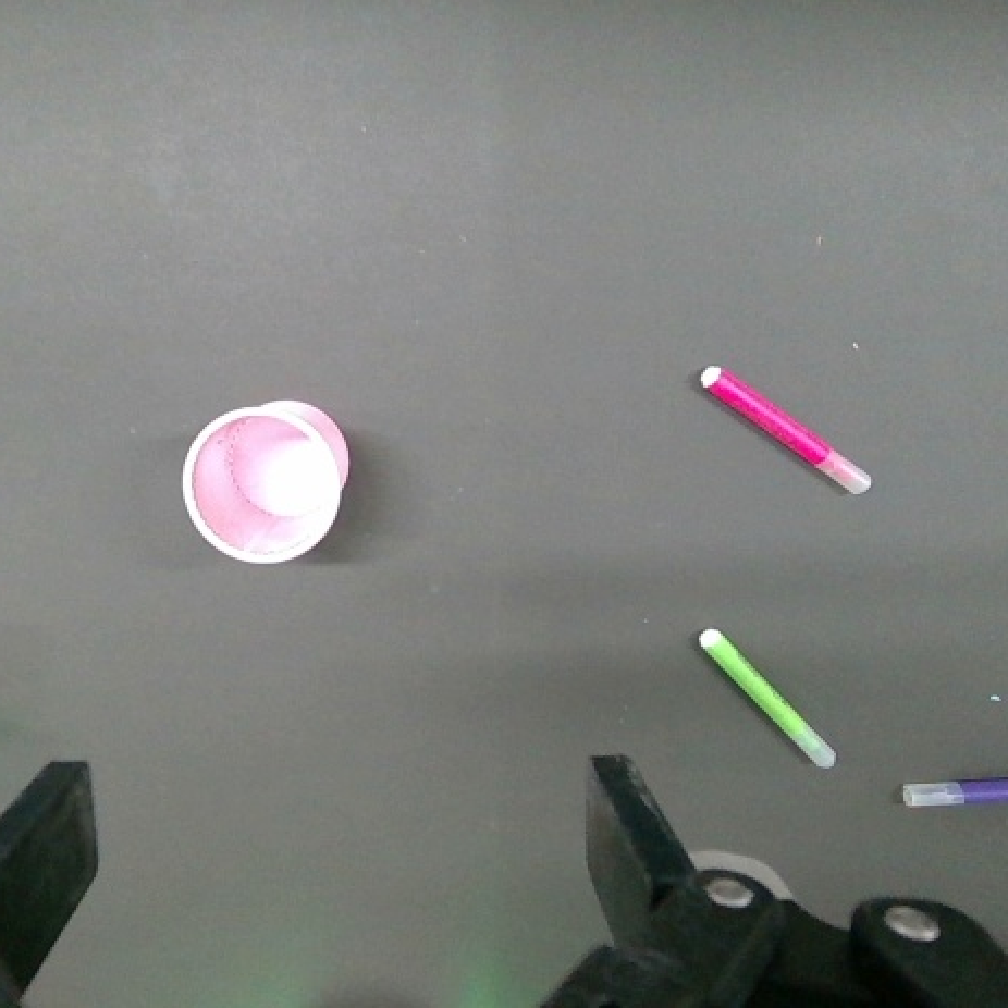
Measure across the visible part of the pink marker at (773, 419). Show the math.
Real size ≈ 13.5 cm
Endpoints: (704, 370), (867, 487)
Apparent size = √((867 − 704)² + (487 − 370)²) = 201 px
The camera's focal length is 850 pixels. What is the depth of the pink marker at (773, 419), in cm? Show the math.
Distance = focal length × real size ÷ apparent size = 850 × 13.5 ÷ 201 = 57.1 cm
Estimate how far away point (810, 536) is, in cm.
56.7
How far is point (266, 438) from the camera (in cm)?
56.5
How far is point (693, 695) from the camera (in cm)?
59.3
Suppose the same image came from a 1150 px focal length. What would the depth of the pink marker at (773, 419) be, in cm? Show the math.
Distance = focal length × real size ÷ apparent size = 1150 × 13.5 ÷ 201 = 77.2 cm
